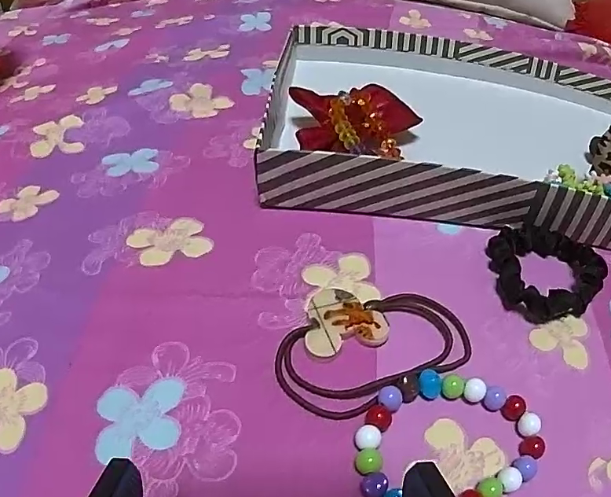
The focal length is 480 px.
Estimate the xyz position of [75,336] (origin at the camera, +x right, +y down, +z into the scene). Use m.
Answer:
(-0.103, 0.036, 0.198)

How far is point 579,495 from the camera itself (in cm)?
14.7

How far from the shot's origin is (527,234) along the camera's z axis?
9.36 inches

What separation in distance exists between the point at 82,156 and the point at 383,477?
0.934 feet

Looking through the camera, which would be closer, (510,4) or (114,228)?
(114,228)

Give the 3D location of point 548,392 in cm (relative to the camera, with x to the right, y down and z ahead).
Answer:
(10.5, 5.6, 18.2)

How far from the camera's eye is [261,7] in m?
0.599

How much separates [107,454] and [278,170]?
156 mm

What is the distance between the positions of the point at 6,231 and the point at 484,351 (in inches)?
10.64

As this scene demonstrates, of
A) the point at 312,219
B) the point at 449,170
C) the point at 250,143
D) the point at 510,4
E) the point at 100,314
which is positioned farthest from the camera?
the point at 510,4

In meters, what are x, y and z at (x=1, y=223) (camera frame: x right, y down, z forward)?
(-0.188, -0.024, 0.261)

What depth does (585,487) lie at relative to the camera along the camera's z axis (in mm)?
149

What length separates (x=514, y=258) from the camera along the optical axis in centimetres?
22.5

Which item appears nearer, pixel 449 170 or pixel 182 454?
pixel 182 454

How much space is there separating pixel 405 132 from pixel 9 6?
1.344 metres

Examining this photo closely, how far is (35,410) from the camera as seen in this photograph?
168 mm

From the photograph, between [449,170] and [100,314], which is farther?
[449,170]

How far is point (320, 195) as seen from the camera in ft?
0.835

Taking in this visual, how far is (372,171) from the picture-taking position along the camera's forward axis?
0.786 ft

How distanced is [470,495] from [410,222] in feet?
0.493

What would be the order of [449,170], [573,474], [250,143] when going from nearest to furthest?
1. [573,474]
2. [449,170]
3. [250,143]

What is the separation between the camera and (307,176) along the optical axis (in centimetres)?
24.5

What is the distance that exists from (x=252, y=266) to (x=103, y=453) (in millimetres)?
110
